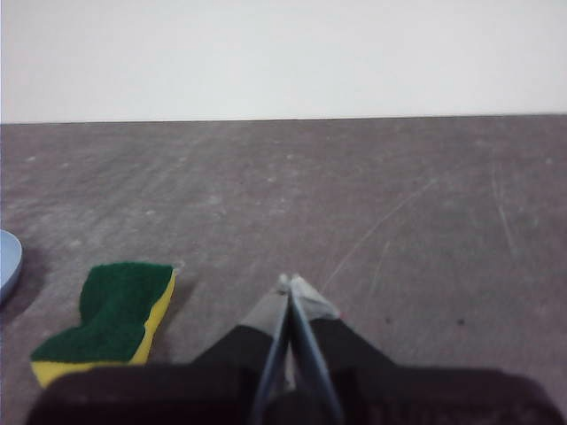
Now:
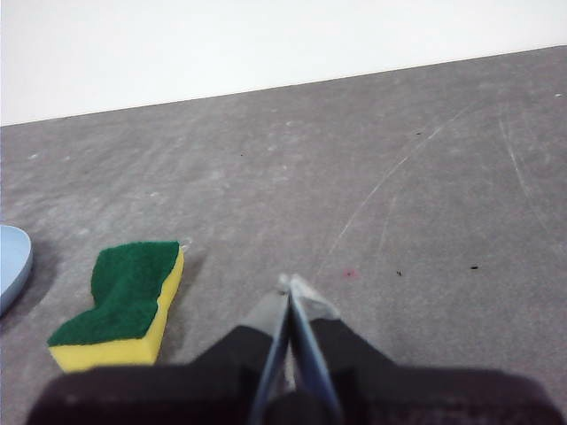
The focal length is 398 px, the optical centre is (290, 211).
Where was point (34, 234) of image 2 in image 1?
[25, 240]
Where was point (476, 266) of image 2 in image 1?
[462, 322]
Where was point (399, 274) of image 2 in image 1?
[387, 321]
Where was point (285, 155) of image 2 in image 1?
[284, 188]
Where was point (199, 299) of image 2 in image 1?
[187, 326]
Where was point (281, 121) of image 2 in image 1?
[282, 154]
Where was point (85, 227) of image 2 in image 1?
[77, 239]
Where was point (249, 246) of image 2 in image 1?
[241, 276]
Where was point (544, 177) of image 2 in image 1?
[532, 240]
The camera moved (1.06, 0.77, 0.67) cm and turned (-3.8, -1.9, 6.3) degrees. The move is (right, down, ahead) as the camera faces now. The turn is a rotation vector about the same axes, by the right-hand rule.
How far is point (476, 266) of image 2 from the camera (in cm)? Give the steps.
Same point in image 1: (462, 322)
Lens distortion: small
Without the rotation = (462, 322) rotated by (3.8, 1.9, -6.3) degrees = (485, 275)
Disparity in x = 485 - 476 = 9 px, too small to triangulate
Estimated depth: about 29.3 cm
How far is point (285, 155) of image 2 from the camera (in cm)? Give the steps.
Same point in image 1: (284, 188)
Lens distortion: small
Without the rotation = (284, 188) rotated by (3.8, 1.9, -6.3) degrees = (293, 162)
Disparity in x = 293 - 285 = 8 px, too small to triangulate
Estimated depth: about 50.3 cm
